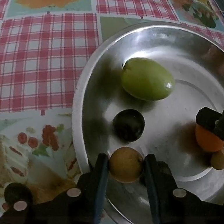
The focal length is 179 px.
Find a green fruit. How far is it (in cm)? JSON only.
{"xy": [147, 78], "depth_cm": 15.0}
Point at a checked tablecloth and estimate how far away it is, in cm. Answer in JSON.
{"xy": [34, 52], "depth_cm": 16.2}
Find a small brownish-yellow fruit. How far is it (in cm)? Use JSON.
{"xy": [125, 164], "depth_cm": 10.8}
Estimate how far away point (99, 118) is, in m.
0.153
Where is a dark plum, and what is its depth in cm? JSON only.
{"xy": [129, 125], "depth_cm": 14.6}
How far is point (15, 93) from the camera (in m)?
0.146
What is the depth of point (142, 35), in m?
0.172
